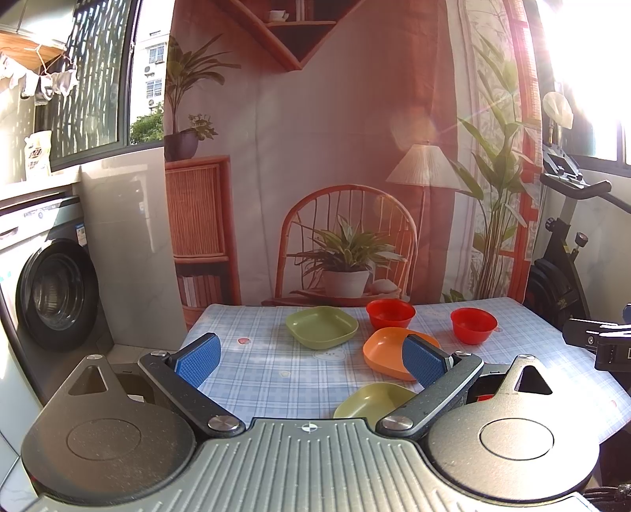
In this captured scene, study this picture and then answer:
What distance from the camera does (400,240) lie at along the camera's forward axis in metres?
0.779

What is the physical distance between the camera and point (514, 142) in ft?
2.212

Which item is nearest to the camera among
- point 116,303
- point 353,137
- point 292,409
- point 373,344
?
point 292,409

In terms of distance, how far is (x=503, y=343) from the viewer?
0.540m

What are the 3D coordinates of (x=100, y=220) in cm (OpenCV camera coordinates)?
(-95.3, -21.7, 109.7)

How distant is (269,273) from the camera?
0.802 m

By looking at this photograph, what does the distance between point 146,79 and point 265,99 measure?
2.872 ft

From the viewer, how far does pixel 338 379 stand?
18.88 inches

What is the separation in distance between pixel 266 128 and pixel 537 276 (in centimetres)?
103.7

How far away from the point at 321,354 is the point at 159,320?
1042mm

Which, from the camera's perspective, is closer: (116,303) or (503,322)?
(503,322)

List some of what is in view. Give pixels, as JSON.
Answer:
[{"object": "washing machine", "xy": [43, 299]}]

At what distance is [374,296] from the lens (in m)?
0.835

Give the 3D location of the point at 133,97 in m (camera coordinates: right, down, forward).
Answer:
(-0.825, -0.799, 1.035)

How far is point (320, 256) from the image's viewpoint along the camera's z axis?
78.6 cm

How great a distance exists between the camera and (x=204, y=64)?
594 millimetres

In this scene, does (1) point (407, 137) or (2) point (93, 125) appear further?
(2) point (93, 125)

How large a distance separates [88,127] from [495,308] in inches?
76.33
